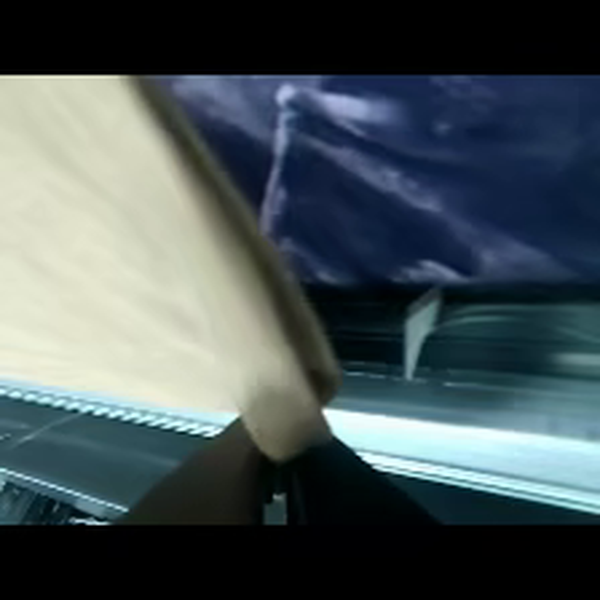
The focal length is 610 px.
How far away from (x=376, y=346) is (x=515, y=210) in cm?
5.9

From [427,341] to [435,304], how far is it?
16 millimetres

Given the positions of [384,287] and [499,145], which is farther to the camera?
[384,287]

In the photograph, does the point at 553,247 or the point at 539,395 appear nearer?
the point at 553,247

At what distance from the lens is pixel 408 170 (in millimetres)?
96

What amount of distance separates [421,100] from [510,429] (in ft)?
0.341

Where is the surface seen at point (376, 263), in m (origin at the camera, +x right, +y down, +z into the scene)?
(0.023, -0.014, 0.121)

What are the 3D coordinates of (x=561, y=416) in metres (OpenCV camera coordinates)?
(0.071, 0.020, 0.147)

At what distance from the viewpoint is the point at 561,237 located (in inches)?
3.85

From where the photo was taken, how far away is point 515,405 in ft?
0.491

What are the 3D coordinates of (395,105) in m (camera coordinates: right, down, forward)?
(0.019, -0.032, 0.087)

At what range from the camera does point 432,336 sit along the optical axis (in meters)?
0.136

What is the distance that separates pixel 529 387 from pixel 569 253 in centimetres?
4.9

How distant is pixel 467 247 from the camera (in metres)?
0.108

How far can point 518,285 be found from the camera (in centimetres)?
11.2

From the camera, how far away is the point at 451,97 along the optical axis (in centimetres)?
8.2

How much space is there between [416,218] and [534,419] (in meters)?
0.074

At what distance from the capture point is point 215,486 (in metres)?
0.109

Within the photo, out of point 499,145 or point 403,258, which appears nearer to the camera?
point 499,145

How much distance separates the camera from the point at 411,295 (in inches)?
4.96

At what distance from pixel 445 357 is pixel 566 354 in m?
0.026
